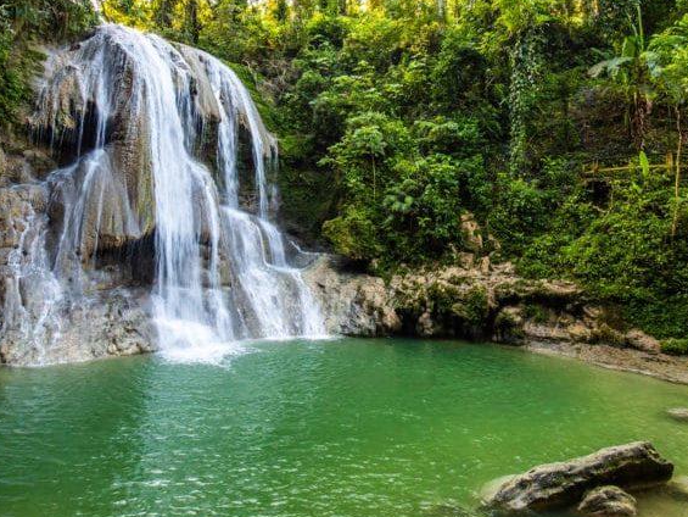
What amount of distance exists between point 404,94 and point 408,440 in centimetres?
1544

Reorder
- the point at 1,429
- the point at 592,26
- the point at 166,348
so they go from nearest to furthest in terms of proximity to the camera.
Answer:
1. the point at 1,429
2. the point at 166,348
3. the point at 592,26

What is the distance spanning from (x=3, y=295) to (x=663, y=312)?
14.3 m

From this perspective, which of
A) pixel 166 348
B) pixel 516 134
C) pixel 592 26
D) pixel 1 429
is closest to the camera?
pixel 1 429

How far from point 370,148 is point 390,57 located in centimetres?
833

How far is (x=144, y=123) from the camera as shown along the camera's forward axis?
13.9 meters

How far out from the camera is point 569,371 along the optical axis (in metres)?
9.35

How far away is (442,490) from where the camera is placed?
16.0ft

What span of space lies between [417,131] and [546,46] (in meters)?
6.87

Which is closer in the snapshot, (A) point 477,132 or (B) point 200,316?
(B) point 200,316

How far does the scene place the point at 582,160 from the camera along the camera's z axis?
14.0 m

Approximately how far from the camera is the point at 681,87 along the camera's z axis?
10885 millimetres

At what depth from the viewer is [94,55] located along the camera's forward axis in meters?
14.8

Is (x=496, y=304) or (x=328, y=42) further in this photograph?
(x=328, y=42)

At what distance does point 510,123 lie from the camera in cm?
1551

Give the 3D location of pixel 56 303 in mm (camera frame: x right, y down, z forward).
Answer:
(-6375, 974, 11619)

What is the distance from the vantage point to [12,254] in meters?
11.7

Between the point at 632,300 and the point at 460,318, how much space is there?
13.9 ft

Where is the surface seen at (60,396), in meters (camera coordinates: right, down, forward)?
(-4.44, 2.18, 8.24)

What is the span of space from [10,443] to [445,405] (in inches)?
226

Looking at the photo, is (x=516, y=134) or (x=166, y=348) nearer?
(x=166, y=348)

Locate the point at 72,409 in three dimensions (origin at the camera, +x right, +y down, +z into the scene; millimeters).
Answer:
(-3957, 2207, 7661)

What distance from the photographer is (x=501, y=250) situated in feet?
43.9
